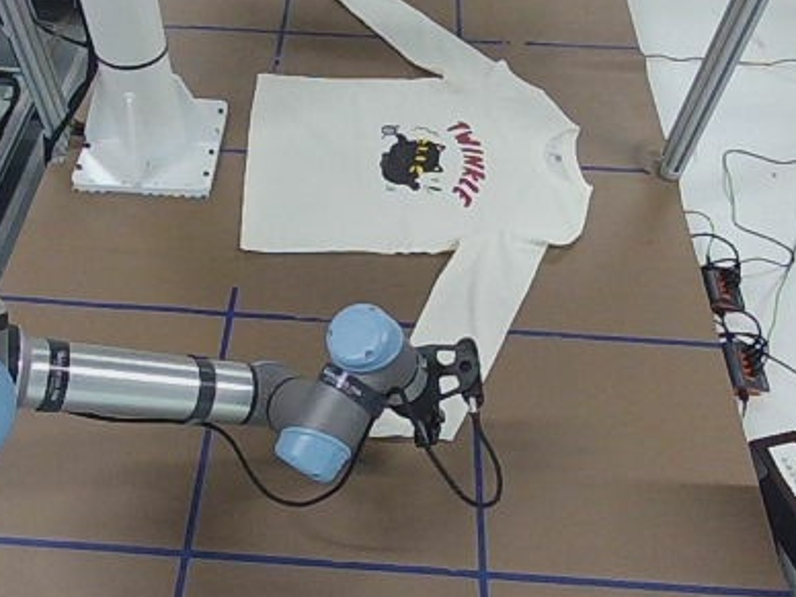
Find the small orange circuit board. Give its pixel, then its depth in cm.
(721, 280), 138.1 cm
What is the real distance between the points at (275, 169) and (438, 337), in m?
0.481
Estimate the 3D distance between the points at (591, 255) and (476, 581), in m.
0.635
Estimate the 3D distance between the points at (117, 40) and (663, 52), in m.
1.334
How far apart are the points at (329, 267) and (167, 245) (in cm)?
29.2
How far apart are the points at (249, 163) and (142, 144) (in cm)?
20.1
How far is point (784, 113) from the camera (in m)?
1.718
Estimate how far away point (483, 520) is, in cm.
105.2
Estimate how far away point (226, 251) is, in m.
1.335
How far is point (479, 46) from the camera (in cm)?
169.6
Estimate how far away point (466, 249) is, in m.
1.311
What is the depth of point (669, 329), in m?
1.240
